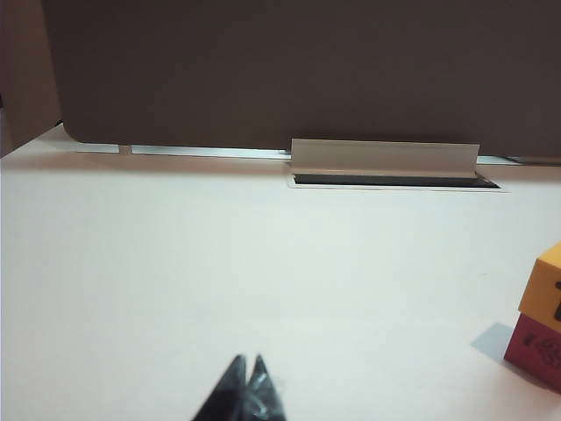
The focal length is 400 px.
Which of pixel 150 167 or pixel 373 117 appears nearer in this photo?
pixel 150 167

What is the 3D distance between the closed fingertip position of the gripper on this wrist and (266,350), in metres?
0.25

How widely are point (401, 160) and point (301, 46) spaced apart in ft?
0.94

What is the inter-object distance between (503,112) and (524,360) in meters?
0.60

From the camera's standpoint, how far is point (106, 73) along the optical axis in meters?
0.70

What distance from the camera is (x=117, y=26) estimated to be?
2.200ft

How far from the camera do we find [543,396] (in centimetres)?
30.7

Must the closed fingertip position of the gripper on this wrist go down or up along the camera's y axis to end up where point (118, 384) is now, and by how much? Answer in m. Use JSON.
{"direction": "down", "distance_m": 0.091}

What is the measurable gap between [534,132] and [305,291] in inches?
26.33

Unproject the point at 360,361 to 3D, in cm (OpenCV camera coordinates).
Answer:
(6.0, 12.4, 32.9)

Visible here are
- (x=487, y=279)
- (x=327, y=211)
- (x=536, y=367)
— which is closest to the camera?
(x=536, y=367)

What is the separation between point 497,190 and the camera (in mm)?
710

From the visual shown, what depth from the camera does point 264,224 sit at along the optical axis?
54.5 centimetres

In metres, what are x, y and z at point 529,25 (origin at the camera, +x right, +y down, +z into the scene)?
(0.427, -0.329, 0.706)

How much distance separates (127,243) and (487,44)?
689mm

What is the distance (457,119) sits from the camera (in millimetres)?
783

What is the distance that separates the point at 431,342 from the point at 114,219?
1.358ft

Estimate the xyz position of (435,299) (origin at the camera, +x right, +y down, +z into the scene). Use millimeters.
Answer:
(152, 91, 412)

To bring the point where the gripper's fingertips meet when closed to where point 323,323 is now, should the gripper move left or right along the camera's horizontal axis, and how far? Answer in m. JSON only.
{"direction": "right", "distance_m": 0.042}

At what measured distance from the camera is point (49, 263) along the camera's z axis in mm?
434

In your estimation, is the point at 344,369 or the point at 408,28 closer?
the point at 344,369

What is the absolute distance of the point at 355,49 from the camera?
0.71 m

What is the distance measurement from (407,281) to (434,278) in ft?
0.11

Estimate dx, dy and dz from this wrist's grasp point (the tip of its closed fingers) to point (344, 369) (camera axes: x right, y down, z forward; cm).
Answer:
(5.5, 8.9, 22.6)

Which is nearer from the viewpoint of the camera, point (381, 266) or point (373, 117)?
point (381, 266)

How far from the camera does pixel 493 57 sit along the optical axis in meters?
0.73

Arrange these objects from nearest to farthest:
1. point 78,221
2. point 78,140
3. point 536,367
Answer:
1. point 536,367
2. point 78,221
3. point 78,140
